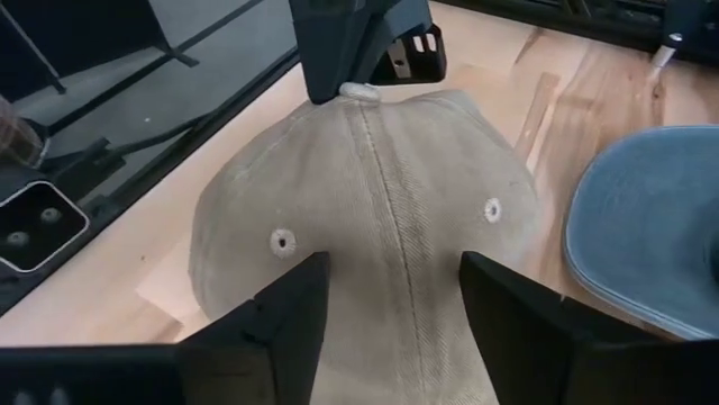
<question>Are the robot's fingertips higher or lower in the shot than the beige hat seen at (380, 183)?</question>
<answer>lower</answer>
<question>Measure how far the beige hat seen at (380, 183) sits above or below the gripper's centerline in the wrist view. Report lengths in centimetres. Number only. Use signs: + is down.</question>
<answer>-2.3</answer>
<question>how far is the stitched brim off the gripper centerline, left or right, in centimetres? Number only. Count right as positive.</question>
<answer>+16.0</answer>
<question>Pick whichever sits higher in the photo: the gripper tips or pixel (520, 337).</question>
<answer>the gripper tips</answer>
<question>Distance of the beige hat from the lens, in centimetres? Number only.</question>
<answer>11.0</answer>
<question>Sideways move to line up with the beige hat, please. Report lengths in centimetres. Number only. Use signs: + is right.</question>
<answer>-0.6</answer>
